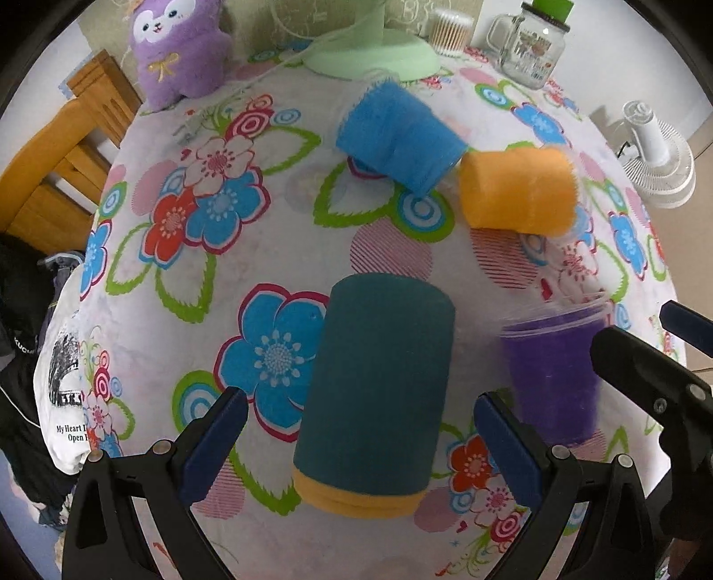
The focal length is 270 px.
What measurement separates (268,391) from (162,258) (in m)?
0.137

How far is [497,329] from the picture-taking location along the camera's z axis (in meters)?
0.166

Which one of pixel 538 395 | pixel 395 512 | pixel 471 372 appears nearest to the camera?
pixel 395 512

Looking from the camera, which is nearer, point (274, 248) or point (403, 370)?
point (403, 370)

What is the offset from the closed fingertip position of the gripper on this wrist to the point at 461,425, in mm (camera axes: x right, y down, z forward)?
(65, 37, 23)

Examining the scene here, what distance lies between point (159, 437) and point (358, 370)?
6.48 inches

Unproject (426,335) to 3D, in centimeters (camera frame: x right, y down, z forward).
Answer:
(2.9, 1.1, 11.8)

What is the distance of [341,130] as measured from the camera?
146 mm

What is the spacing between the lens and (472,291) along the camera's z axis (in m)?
0.172

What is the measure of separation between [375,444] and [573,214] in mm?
179

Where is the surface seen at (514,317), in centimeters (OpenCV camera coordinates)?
(10.8, 0.5, 16.8)

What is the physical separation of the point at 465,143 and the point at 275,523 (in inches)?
11.04

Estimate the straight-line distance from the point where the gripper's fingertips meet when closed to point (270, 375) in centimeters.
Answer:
6.1

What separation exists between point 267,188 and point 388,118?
4.14 inches

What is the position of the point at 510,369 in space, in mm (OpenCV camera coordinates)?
(90, 35, 142)

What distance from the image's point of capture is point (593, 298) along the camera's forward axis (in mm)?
172

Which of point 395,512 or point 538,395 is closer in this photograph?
point 395,512

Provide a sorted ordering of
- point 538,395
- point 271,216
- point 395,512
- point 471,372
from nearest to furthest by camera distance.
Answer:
1. point 395,512
2. point 538,395
3. point 471,372
4. point 271,216

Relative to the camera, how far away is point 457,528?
0.136 m

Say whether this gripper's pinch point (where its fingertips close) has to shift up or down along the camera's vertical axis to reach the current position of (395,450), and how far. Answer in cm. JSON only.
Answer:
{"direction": "down", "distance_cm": 2.2}

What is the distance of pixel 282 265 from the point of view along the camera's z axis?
0.570 feet

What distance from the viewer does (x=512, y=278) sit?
0.173 m

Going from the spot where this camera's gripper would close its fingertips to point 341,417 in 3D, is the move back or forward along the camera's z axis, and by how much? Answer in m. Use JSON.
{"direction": "back", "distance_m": 0.025}

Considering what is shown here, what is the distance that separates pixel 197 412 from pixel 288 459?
0.069m

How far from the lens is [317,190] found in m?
0.187

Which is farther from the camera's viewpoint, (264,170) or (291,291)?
(264,170)

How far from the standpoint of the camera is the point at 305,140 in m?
0.199
